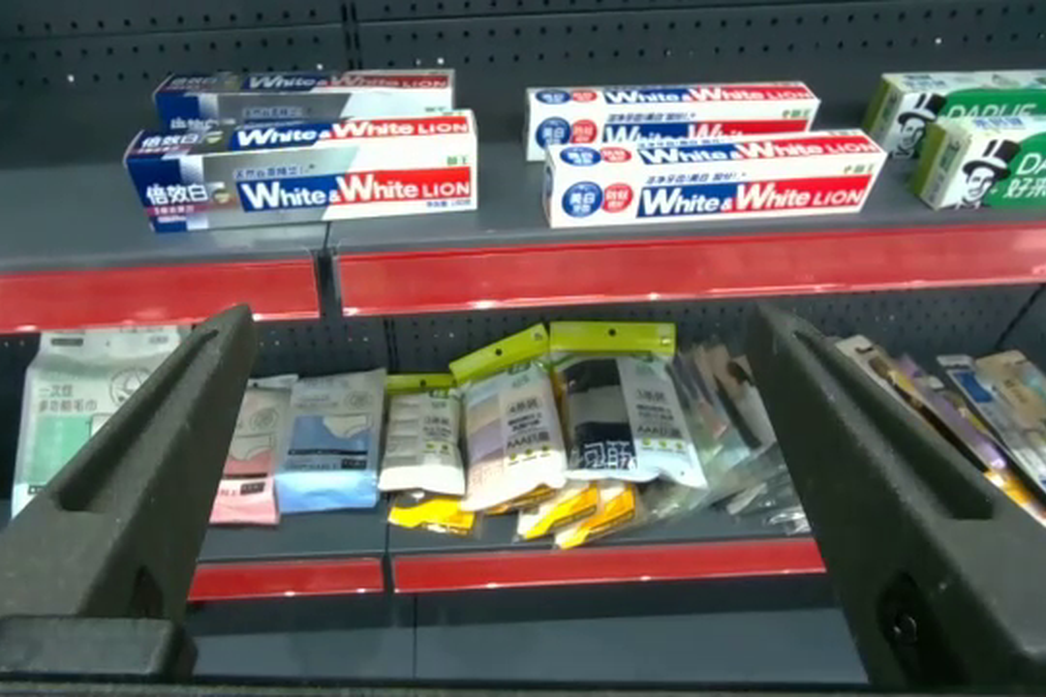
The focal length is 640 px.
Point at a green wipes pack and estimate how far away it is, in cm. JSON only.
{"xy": [994, 163], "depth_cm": 40.8}
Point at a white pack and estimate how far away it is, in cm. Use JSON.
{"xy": [93, 364], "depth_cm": 76.2}
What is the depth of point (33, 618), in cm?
6.4
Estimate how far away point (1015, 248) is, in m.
0.422
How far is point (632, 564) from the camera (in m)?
0.715
